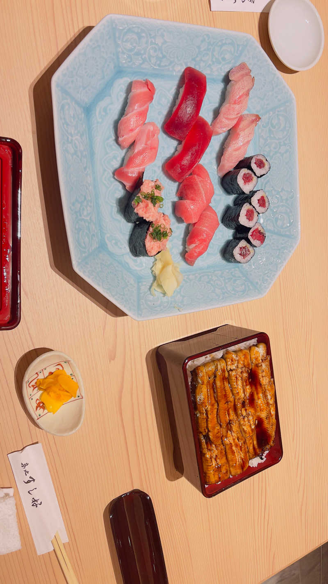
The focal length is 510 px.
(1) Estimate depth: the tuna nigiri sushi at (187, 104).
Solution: Approximately 52.5 centimeters.
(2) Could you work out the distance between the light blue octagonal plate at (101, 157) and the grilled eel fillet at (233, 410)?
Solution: Approximately 28.8 centimeters.
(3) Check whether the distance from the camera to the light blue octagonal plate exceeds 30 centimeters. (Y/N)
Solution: Y.
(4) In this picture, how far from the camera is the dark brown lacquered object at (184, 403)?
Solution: Approximately 50.5 centimeters.
